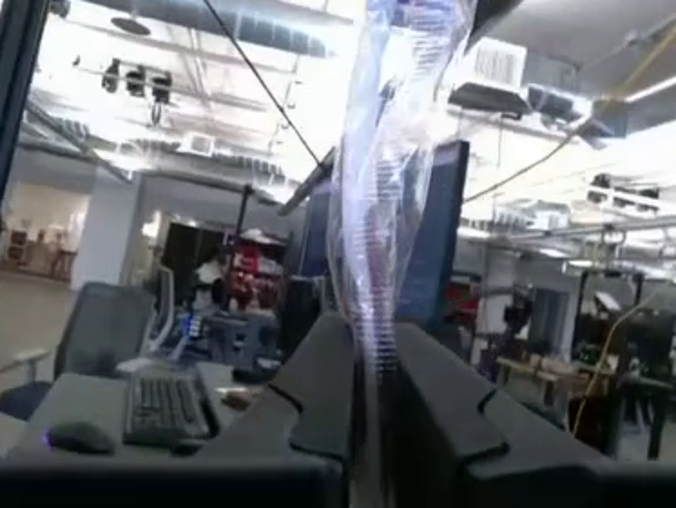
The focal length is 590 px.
<question>What depth would a depth sensor at the camera report for pixel <131, 193>? Give it in m. No need to be exact. Tell me briefly.</question>
<answer>About 4.9 metres from the camera.</answer>
<question>Pixel <453, 363> is how far from pixel <82, 213>? Give it in m. No need to be exact. Answer in a sentence.</question>
<answer>I'd say 5.2 metres.</answer>
<question>Distance from camera: which is greater, pixel <348, 351> or pixel <669, 15>? Answer in a sentence.</question>
<answer>Pixel <669, 15> is further.</answer>
